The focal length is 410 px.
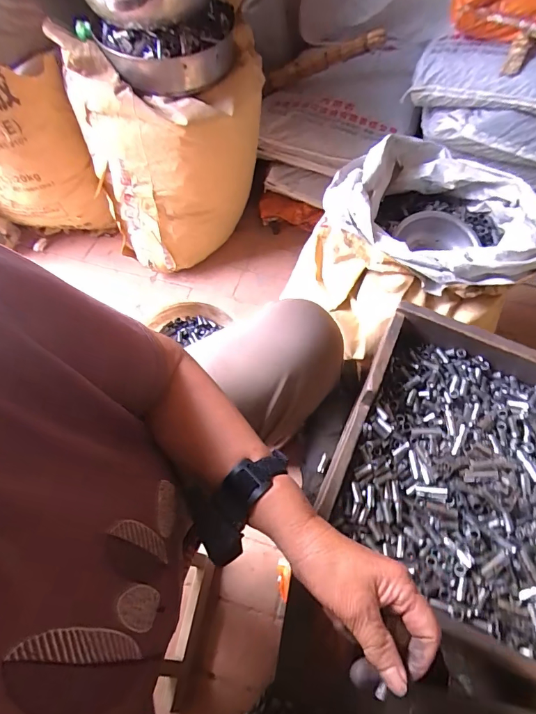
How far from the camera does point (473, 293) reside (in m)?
0.650

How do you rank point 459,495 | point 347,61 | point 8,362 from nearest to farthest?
point 8,362 → point 459,495 → point 347,61

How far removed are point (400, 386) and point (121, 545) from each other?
0.390 meters

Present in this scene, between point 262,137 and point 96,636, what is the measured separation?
102.6cm

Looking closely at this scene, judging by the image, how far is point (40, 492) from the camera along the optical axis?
25.8 centimetres

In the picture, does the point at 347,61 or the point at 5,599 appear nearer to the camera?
the point at 5,599

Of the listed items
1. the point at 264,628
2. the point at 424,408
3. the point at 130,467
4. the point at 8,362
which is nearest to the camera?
the point at 8,362

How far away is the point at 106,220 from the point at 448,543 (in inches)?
41.26

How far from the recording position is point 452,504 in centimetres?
49.6

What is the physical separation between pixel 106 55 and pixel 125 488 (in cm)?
71.3

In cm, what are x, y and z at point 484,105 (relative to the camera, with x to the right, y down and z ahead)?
(46.7, -54.2, 88.2)

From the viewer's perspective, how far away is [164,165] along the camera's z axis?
81.6cm

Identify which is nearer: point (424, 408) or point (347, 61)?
point (424, 408)

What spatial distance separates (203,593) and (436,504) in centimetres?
51.7

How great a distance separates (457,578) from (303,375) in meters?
0.286

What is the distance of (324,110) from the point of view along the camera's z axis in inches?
38.08

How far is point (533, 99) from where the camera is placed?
0.831m

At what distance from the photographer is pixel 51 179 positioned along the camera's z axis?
2.972 ft

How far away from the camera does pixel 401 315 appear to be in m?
0.562

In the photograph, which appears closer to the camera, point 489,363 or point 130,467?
point 130,467

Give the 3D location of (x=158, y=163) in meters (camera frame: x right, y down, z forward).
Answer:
(-0.217, -0.384, 0.811)

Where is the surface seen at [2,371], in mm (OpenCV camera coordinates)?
(-153, 9, 235)

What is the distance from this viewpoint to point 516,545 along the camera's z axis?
468 mm
